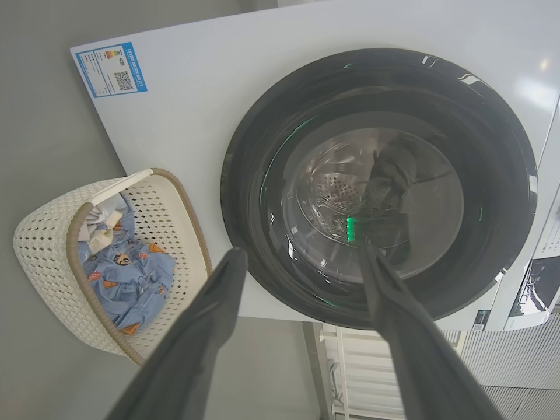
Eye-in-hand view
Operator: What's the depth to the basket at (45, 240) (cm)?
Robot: 33.6 cm
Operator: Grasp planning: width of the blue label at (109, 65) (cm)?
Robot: 6.8 cm
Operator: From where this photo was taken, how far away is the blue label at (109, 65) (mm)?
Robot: 423 mm
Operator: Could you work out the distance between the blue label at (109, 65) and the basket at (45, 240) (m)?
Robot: 0.267 m
